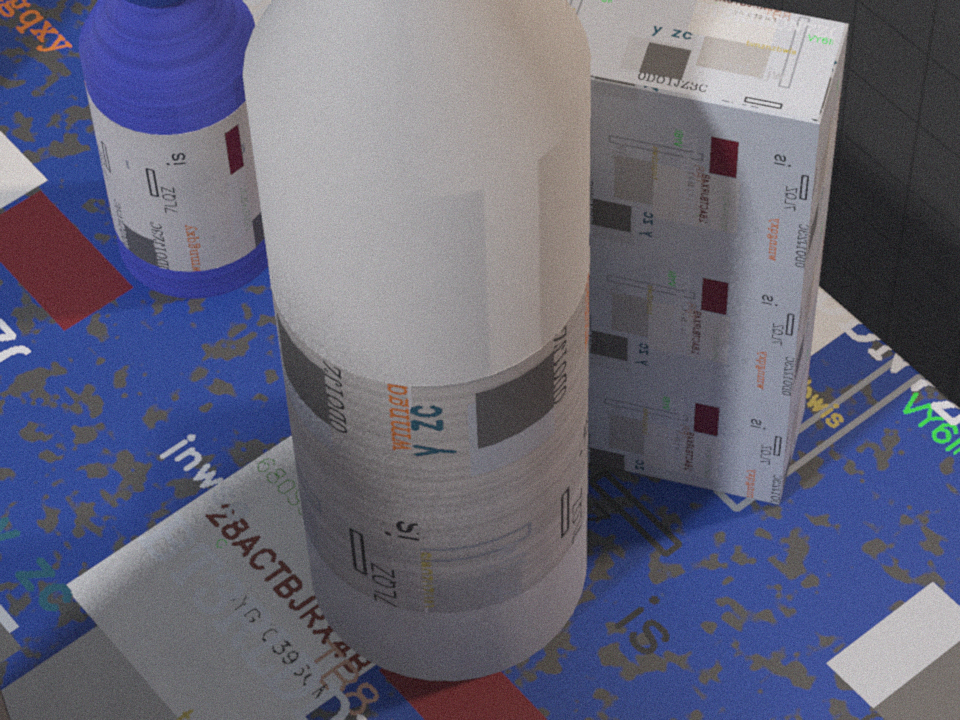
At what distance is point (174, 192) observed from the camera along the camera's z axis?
0.922 metres

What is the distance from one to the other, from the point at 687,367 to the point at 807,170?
10.6cm

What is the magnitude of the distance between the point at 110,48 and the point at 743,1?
1.826 feet

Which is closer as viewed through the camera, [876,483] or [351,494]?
[351,494]

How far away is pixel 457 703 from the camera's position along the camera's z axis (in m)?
0.871

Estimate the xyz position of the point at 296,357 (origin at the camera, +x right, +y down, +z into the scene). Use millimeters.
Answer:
(-50, -1, 773)

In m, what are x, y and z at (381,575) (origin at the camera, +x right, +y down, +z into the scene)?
(-0.029, 0.063, 0.834)

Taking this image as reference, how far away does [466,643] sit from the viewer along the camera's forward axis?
859 millimetres

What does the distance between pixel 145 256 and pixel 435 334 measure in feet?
0.808

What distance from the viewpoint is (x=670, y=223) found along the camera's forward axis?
814 millimetres

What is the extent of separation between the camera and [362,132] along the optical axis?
2.244 ft

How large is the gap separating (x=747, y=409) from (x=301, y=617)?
15.4cm

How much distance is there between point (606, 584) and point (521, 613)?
1.88 inches

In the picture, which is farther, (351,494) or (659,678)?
(659,678)

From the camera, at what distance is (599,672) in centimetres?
87.6

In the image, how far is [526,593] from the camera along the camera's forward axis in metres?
0.849

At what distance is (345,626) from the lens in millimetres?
875

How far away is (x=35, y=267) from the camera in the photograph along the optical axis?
97.8 centimetres

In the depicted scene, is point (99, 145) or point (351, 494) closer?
point (351, 494)

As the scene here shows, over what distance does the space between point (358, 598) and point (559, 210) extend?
0.181 meters

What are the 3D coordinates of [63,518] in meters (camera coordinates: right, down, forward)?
(-0.135, 0.051, 0.915)
